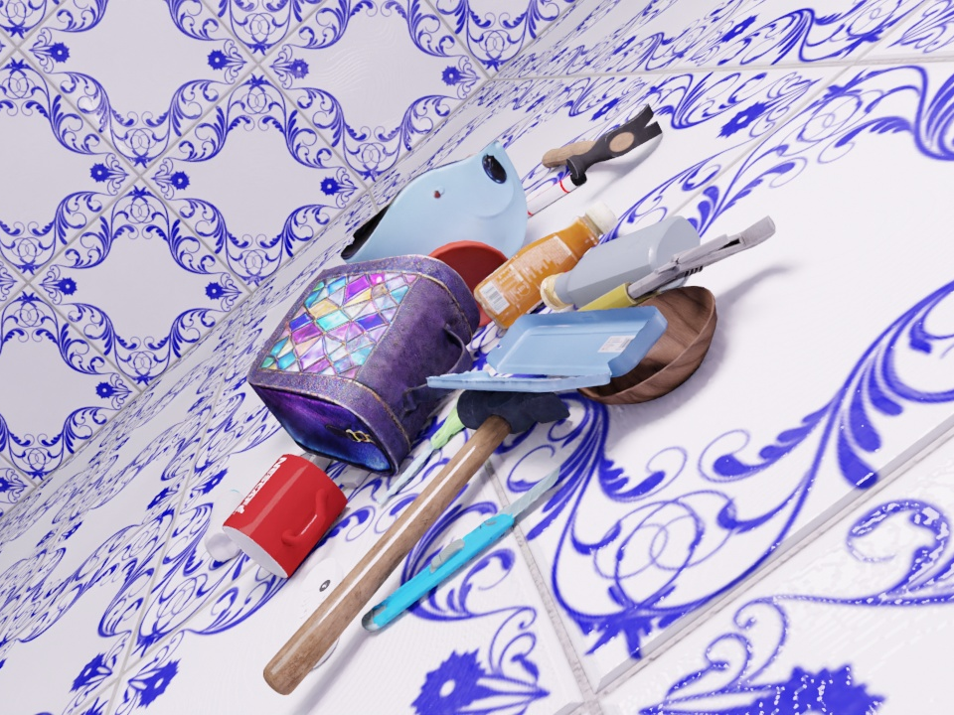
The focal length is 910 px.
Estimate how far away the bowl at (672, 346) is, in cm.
67.8
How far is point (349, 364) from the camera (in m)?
0.89
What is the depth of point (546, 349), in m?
0.71
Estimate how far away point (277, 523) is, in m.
0.86
